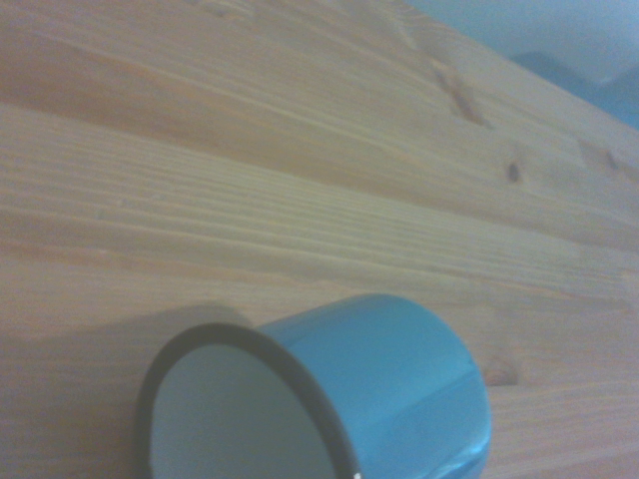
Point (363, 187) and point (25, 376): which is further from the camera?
Point (363, 187).
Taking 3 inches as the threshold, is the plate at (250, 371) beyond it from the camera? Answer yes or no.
There isn't a plate in this view.
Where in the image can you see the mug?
(399, 390)
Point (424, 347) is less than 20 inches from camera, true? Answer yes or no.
Yes.
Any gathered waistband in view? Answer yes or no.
No.
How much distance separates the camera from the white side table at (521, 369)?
I can't see the white side table here.
